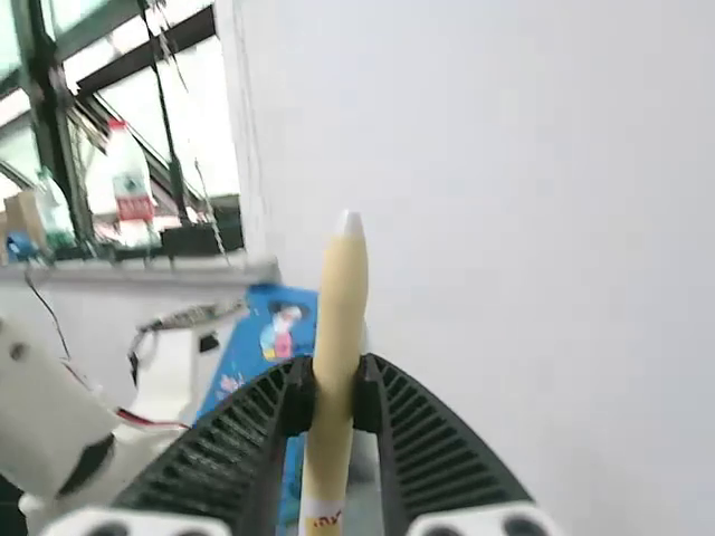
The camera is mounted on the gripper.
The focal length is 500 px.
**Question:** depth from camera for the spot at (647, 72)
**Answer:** 40.3 cm

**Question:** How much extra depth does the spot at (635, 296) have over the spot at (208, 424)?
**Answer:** 33.4 cm

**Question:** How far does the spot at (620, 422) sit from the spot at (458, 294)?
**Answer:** 18.6 cm

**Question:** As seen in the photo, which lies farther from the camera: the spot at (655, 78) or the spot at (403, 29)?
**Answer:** The spot at (403, 29)

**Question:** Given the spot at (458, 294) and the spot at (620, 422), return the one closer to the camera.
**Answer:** The spot at (620, 422)

